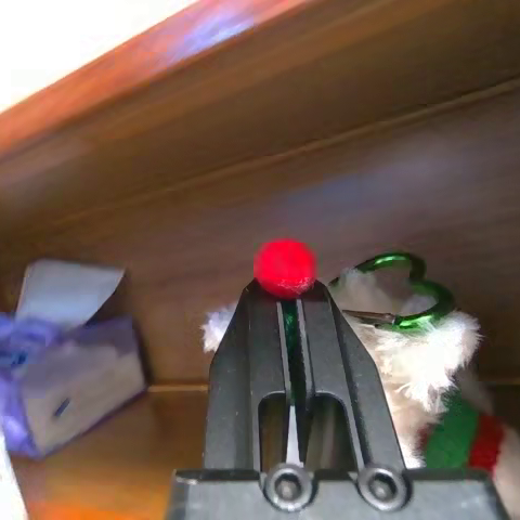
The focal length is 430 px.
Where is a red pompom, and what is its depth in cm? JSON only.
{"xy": [286, 264], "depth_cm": 8.9}
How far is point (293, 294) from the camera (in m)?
0.088
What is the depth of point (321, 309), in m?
0.085
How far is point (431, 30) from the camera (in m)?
0.123
